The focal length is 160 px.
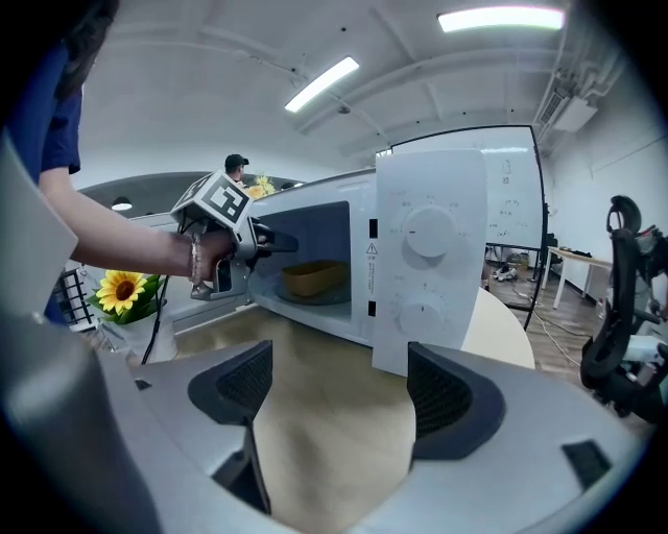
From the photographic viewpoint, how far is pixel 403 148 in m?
1.161

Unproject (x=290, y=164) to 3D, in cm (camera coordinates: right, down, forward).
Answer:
(-97.3, -221.7, 300.9)

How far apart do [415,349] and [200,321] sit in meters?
0.414

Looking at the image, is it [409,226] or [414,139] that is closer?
[409,226]

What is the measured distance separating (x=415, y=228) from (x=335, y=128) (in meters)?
4.242

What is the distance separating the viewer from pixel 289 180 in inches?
122.95

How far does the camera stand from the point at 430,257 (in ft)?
0.401

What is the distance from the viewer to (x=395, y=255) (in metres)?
0.140

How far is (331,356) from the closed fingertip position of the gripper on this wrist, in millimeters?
144

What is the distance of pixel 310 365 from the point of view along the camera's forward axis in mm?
206

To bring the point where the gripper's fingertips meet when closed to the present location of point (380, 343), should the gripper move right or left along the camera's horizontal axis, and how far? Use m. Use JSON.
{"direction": "right", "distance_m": 0.059}

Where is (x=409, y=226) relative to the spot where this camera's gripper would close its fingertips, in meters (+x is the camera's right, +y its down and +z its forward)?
(0.064, -0.084, 0.007)

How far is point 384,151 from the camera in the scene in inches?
136.95

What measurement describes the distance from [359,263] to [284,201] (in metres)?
0.156

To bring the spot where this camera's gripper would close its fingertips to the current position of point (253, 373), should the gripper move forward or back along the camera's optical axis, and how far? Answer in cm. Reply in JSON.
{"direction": "back", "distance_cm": 4.4}

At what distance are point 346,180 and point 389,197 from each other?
0.242ft

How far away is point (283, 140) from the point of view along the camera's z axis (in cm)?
270.8

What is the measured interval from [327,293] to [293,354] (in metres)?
0.140

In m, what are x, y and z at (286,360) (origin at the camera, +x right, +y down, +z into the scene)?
(-0.075, 0.145, 0.216)

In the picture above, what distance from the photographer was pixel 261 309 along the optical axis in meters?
0.371

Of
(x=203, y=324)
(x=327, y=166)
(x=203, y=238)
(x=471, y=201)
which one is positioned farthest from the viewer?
(x=327, y=166)

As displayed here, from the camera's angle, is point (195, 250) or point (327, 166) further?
point (327, 166)

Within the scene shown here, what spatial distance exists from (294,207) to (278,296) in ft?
0.670

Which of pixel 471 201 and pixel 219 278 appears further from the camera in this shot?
pixel 219 278

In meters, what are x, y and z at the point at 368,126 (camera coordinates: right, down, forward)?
(0.767, -3.206, 2.878)

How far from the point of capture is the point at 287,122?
2.609 meters

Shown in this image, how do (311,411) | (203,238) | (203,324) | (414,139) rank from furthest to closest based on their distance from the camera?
(414,139) → (203,324) → (203,238) → (311,411)
